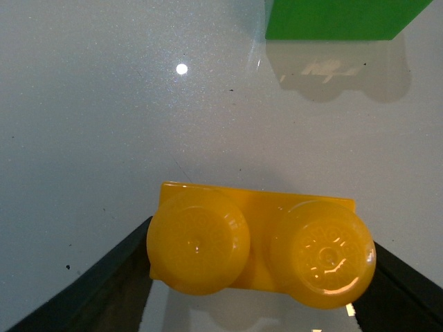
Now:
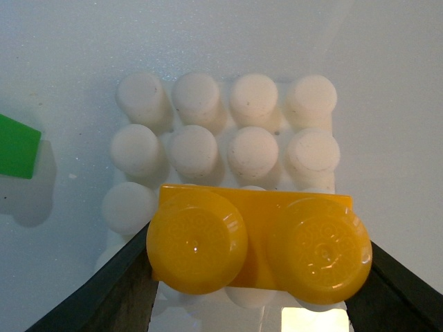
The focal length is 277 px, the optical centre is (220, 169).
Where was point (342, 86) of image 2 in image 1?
out of view
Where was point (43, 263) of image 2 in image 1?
[425, 140]
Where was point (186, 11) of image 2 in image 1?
out of view
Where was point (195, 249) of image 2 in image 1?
moved
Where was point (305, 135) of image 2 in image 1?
out of view
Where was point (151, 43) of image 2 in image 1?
out of view
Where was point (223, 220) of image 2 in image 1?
moved
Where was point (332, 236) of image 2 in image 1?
moved
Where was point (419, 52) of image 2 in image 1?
out of view
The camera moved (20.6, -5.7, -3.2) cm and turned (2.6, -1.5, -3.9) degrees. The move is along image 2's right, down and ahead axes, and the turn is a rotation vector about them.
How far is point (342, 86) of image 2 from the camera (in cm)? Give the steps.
Same point in image 1: out of view, so can't triangulate
Depth by eye ≈ 17.6 cm
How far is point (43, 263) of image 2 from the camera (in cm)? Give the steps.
Same point in image 1: (425, 140)
Lens distortion: small
Without the rotation = (425, 140) rotated by (-2.6, 1.5, 3.9) degrees = (437, 167)
Parallax in x = 437 - 43 = 394 px
Pixels from centre = 437 - 220 = 217 px
Depth = (focal length · move right - pixels from centre · move ahead) / parallax = (277 · 20.6 - 217 · (-3.2)) / 394 = (5706.2 - (-694.4)) / 394 = 6400.6 / 394 = 16.2 cm
